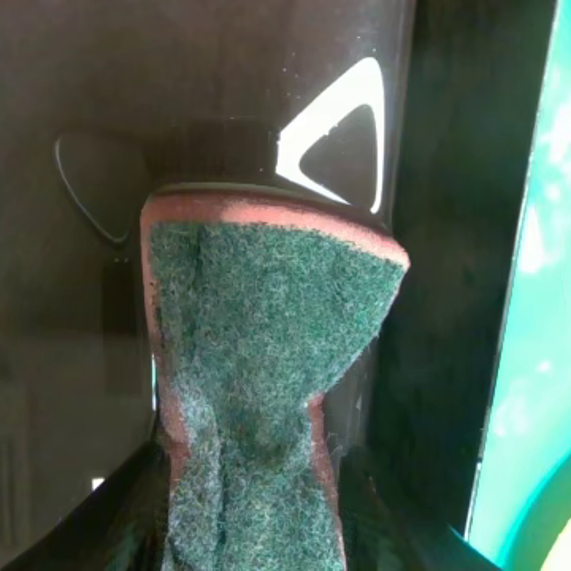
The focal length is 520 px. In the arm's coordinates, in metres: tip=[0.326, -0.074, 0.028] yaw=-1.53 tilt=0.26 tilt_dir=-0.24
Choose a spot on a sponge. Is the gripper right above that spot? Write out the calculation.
Sponge: at (272, 276)
Spot straight below the gripper: (250, 453)
Offset right in the image: about 0.002 m
Offset up in the image: about 0.036 m
Image right, in the arm's axes = (cos(yaw), sin(yaw)) = (cos(-1.53), sin(-1.53)) = (0.041, -0.999)
Image up, in the arm's axes = (-sin(yaw), cos(yaw)) = (0.999, 0.041)
Move = offset right * image right + offset up * image up = 0.002 * (0.041, -0.999) + 0.036 * (0.999, 0.041) = (0.036, -0.001) m
Target = tip + move = (0.326, -0.074) + (0.036, -0.001) = (0.362, -0.075) m
Distance to move = sqrt(0.036^2 + (-0.001)^2) = 0.036 m
Lined up (within 0.02 m)? 0.036 >= 0.02, so no
